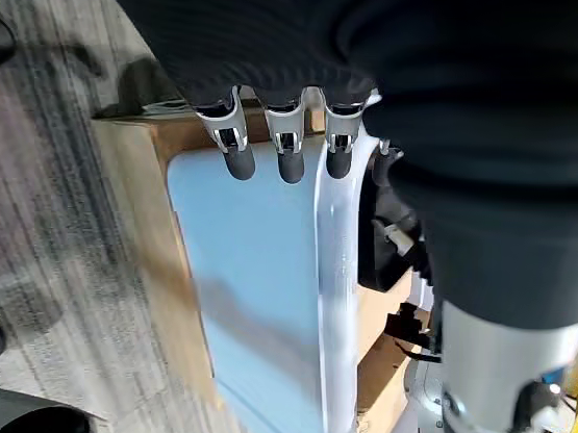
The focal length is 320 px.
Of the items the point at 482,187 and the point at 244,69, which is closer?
the point at 482,187

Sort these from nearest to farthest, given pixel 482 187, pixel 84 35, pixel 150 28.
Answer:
pixel 482 187 < pixel 150 28 < pixel 84 35

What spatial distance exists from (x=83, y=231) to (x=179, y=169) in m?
0.26

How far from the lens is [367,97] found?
0.12 meters

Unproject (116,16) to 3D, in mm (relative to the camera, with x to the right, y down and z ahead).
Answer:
(-252, -292, 527)

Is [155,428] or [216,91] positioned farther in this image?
[155,428]

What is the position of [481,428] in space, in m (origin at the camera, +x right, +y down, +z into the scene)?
(0.052, 0.057, 0.080)

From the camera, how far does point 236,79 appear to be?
0.10 m

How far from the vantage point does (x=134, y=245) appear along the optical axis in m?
0.57

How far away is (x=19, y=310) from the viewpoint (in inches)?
19.55

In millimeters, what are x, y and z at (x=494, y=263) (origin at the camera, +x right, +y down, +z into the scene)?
(38, 9, 58)

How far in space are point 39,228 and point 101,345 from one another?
8.86 inches

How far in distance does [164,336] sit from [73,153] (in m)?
0.35

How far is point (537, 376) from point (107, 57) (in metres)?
0.62

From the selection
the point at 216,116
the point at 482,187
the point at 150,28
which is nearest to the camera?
the point at 482,187

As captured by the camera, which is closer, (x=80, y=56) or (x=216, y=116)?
(x=216, y=116)

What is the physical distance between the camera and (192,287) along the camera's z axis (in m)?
0.44

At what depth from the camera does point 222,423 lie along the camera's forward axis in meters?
0.81

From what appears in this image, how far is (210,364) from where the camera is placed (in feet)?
1.58

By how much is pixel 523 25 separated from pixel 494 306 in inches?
1.91

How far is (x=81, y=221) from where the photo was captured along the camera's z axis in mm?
531

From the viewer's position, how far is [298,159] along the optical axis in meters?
0.18

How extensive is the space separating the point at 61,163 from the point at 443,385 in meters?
0.57
